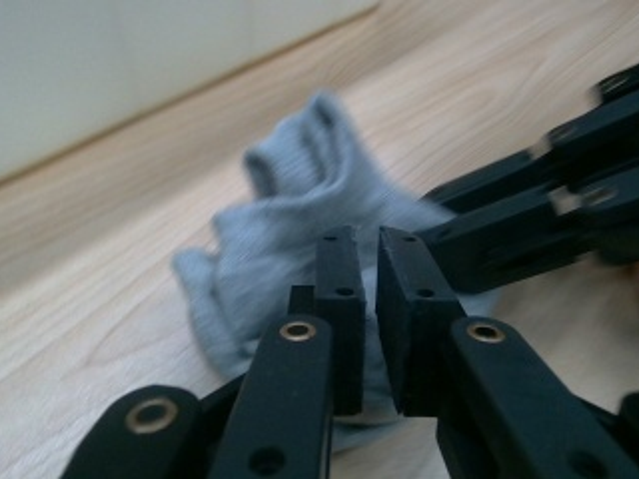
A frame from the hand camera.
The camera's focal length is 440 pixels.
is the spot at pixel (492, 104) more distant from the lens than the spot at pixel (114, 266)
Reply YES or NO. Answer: YES
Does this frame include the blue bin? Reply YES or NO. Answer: NO
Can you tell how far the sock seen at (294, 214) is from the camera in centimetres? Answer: 9.9 centimetres
